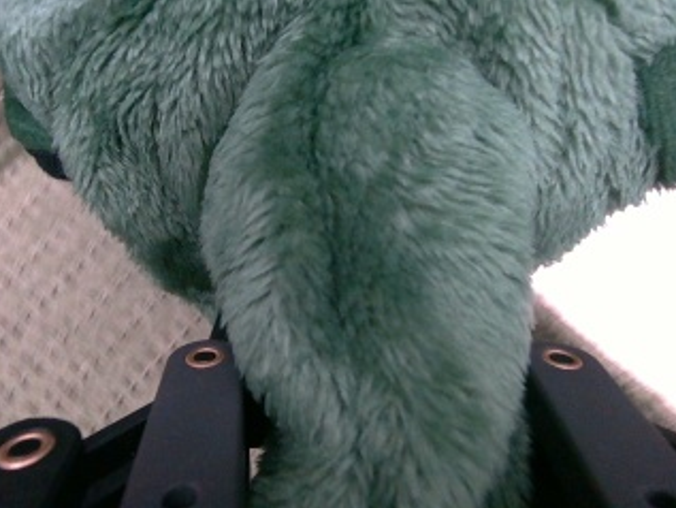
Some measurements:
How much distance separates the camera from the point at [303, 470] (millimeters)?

About 65 mm

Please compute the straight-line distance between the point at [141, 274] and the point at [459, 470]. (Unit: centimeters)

About 24.5 cm

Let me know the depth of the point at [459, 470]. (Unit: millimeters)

About 62 mm

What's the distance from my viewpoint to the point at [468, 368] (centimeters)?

About 6.5 cm

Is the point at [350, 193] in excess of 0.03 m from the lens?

Yes

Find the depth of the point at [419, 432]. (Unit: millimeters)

About 63 mm

